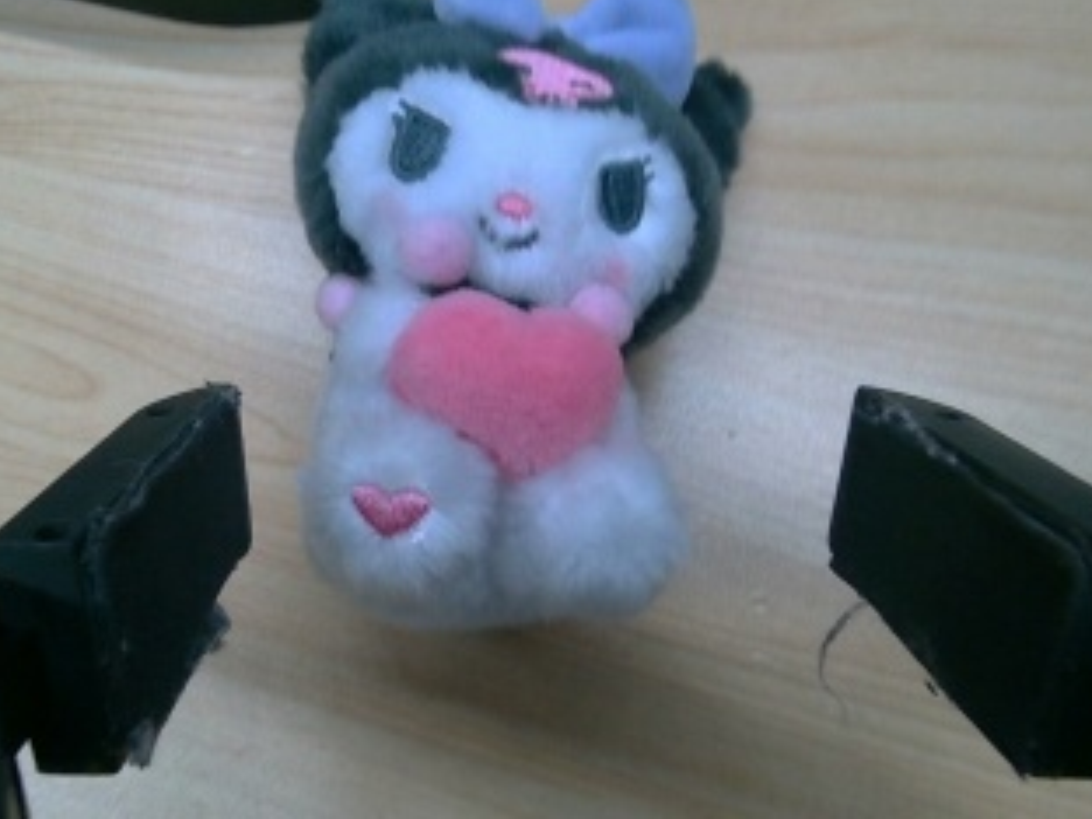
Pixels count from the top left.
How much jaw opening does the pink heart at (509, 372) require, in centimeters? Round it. 3 centimeters
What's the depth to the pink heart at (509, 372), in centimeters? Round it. 10 centimeters
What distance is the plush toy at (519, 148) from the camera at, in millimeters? 110 millimeters
